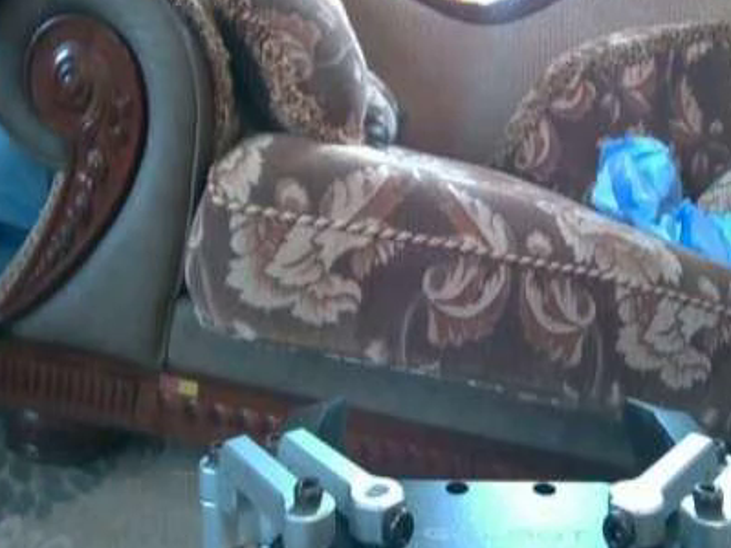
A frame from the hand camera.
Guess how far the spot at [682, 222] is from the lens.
I'd say 46.8 in.
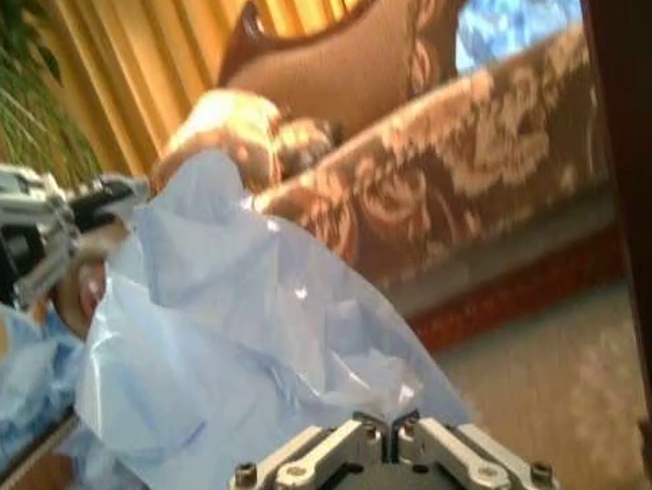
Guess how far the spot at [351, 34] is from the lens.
I'd say 66.6 in.
